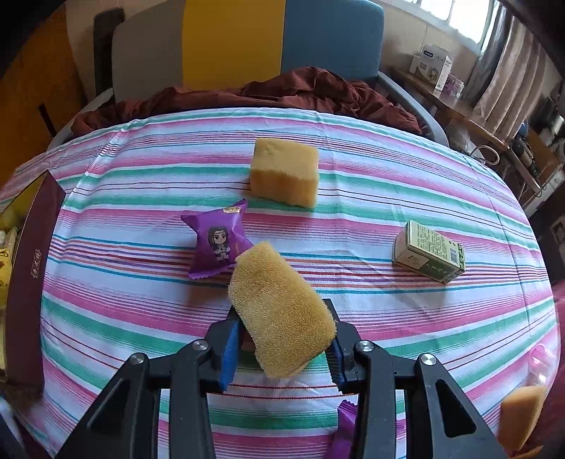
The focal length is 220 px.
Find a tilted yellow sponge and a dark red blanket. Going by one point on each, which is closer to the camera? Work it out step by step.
Tilted yellow sponge: at (282, 310), depth: about 9.2 cm
Dark red blanket: at (299, 88), depth: about 36.6 cm
Depths: 9.2 < 36.6
Closer: tilted yellow sponge
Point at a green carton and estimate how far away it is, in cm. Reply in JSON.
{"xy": [429, 252], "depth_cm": 14.9}
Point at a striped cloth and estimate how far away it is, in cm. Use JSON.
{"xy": [141, 198], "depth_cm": 19.0}
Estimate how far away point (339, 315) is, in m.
0.151
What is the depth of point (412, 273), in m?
0.172
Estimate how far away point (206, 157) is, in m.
0.225
